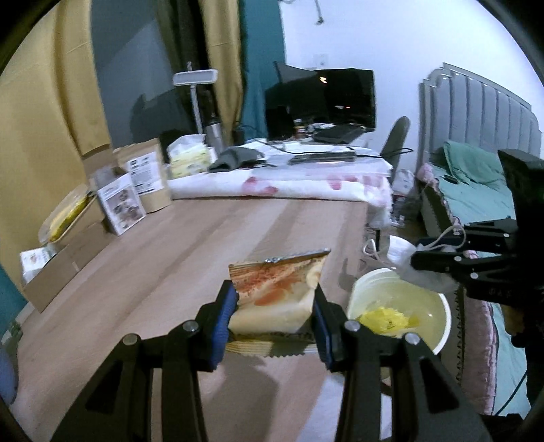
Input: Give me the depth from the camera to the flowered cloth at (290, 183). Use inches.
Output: around 16.5 in
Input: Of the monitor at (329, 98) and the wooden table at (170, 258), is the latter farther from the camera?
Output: nope
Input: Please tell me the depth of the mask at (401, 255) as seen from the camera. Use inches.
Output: around 6.8 in
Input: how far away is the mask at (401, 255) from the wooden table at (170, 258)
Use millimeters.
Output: around 330 mm
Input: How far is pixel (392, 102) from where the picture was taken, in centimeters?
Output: around 122.4 cm
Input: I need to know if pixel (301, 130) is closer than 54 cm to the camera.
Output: nope
